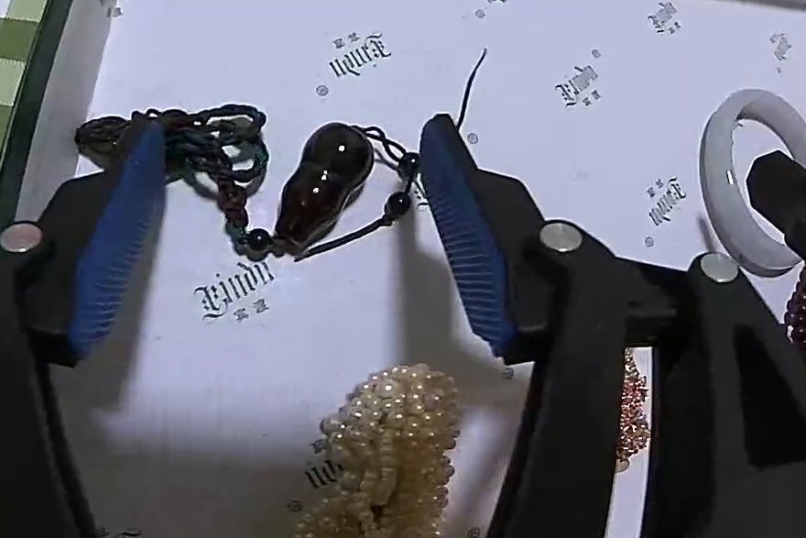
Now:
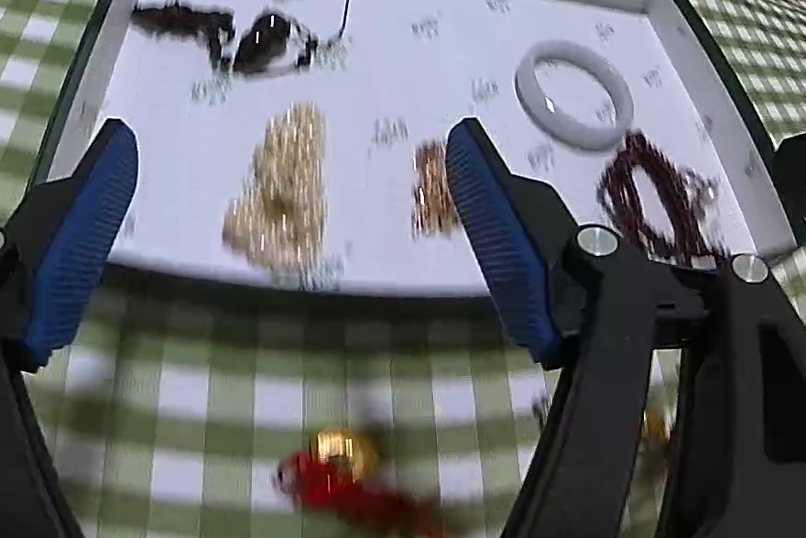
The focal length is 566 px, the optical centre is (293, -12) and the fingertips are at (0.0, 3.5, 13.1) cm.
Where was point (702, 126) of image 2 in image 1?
out of view
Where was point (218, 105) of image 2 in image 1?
[255, 318]
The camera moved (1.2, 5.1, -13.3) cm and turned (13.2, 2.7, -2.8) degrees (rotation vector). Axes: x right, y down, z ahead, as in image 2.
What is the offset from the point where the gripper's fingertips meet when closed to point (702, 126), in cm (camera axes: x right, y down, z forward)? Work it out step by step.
Match in image 1: out of view, so can't triangulate
Depth by eye ≈ 25.6 cm
Right of the camera ≈ 23.5 cm
Down from the camera ≈ 7.9 cm
Offset = (right, down, depth) − fingertips = (23.5, 7.9, 25.6) − (0.0, 3.5, 13.1) = (23.5, 4.4, 12.5) cm
Between the fingers? no
